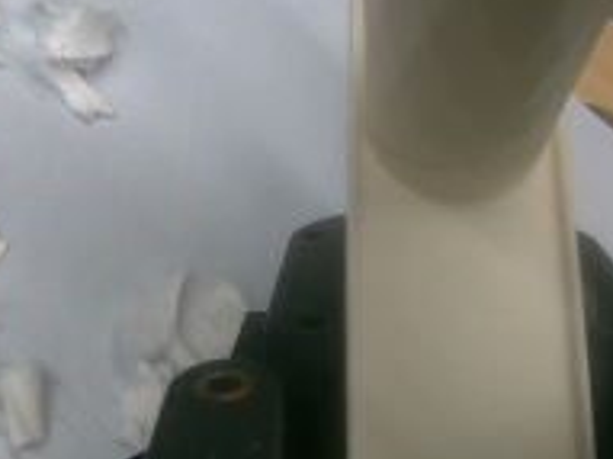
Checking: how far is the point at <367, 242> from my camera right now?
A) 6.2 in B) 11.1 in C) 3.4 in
C
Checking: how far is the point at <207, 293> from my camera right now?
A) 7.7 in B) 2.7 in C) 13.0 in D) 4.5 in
A
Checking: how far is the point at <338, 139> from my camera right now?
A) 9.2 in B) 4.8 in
A
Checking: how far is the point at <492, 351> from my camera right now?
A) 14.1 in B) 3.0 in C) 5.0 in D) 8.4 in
B
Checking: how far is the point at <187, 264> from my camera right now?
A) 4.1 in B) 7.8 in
B
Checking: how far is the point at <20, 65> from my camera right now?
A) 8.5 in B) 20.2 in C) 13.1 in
A
